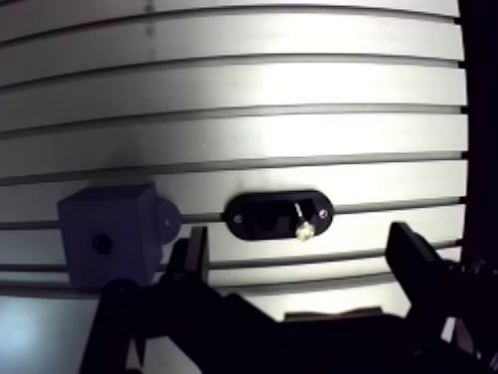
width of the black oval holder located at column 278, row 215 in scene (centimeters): 5
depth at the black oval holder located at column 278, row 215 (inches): 14
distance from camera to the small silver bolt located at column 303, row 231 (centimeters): 32
